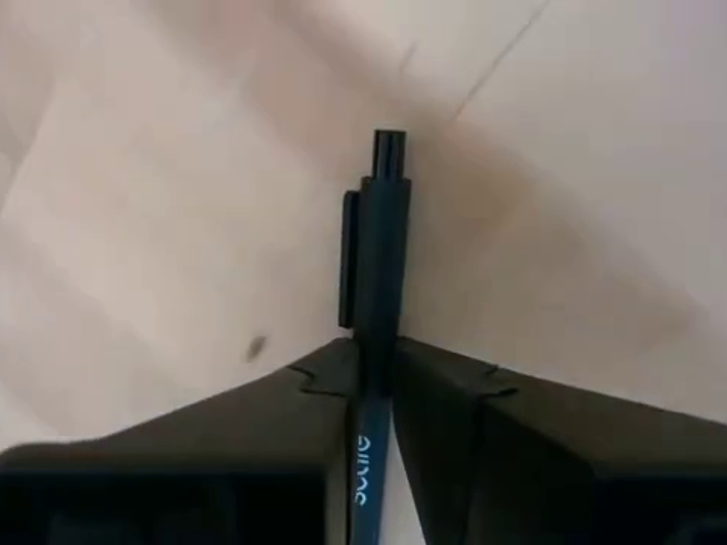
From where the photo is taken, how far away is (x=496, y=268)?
0.273 feet

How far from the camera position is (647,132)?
0.256 ft

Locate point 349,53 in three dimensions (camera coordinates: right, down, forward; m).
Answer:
(-0.002, -0.036, 0.080)

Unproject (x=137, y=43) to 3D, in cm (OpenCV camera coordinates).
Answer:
(-3.9, -4.0, 8.2)

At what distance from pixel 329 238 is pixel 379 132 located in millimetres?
19

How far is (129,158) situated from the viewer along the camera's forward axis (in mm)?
85

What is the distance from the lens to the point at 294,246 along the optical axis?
8.5cm

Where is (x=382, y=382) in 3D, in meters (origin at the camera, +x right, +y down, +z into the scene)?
(0.003, 0.020, 0.092)

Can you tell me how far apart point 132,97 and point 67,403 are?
0.06 meters

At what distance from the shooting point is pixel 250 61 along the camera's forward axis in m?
0.08

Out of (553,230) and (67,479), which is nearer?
(67,479)

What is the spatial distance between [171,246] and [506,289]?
0.194 feet

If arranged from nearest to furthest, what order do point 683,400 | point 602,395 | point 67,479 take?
point 67,479
point 602,395
point 683,400

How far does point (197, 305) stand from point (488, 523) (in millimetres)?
59

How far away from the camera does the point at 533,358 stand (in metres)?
0.09

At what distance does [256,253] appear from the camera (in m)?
0.09

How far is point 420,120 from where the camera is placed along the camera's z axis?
0.08m

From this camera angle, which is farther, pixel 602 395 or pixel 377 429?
pixel 377 429

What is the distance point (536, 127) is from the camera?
0.08 metres

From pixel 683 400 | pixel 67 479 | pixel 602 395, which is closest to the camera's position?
pixel 67 479

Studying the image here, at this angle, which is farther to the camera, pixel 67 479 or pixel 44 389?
pixel 44 389

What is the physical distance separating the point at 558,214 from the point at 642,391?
3.3cm
